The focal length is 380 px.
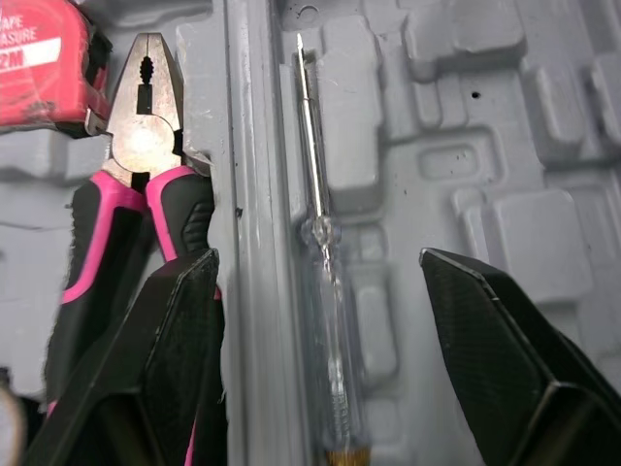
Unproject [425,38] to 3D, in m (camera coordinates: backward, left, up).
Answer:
(-0.116, -0.035, 0.060)

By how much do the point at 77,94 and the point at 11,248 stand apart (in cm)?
6.1

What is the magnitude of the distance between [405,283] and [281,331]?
0.041 m

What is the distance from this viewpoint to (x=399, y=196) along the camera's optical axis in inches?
4.79

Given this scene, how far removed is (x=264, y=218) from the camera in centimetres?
10.9

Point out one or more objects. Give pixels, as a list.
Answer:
- clear-handled screwdriver (325,292)

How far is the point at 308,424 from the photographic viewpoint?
10.1cm

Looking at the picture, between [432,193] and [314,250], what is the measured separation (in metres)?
0.042

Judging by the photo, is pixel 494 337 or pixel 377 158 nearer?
pixel 494 337

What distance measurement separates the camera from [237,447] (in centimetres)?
9.9

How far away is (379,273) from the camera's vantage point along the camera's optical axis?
118 millimetres

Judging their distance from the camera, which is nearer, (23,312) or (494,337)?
(494,337)

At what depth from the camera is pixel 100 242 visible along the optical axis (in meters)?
0.114

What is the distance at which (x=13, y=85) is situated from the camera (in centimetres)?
12.6

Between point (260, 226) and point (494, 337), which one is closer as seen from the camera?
point (494, 337)

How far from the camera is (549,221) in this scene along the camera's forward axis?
0.103m

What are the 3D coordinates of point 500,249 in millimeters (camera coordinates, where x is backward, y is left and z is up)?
(-104, -52, -5)

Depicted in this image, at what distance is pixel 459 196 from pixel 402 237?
0.021 meters
